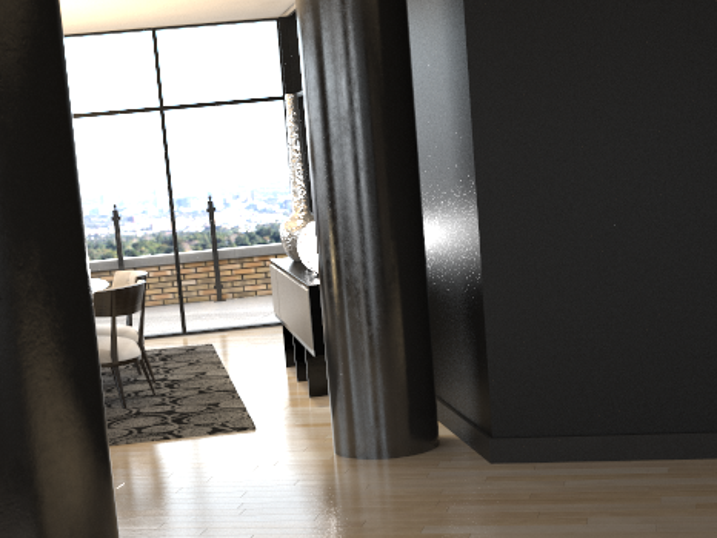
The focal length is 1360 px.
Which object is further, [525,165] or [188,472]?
[188,472]

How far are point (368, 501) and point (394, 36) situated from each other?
7.46 ft

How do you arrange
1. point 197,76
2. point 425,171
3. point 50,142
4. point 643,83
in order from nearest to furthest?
1. point 50,142
2. point 643,83
3. point 425,171
4. point 197,76

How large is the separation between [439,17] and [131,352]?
3.28 meters

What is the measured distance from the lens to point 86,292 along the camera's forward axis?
131 inches

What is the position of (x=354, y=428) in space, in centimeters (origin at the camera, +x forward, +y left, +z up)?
(684, 2, -81)

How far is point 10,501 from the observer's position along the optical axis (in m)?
3.09

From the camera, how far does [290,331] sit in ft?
30.9

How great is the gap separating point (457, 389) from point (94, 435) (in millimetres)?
4040

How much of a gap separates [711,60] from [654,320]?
118 cm

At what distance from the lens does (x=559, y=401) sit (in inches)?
254

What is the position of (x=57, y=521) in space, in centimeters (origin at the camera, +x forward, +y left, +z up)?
(318, 72, -60)

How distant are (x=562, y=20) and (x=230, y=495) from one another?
8.71ft

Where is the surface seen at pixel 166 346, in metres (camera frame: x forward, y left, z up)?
(11.59, 1.65, -0.67)

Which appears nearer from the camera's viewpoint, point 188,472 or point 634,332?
point 634,332

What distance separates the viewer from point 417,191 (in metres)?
6.85

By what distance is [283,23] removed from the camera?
12.1m

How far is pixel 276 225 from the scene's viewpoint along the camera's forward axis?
40.4 ft

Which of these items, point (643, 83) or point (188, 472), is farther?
point (188, 472)

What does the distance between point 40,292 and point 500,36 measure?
3.65 metres

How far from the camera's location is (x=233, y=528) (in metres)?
5.74

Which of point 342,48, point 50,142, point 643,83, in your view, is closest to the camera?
point 50,142

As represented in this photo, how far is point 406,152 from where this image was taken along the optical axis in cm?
677
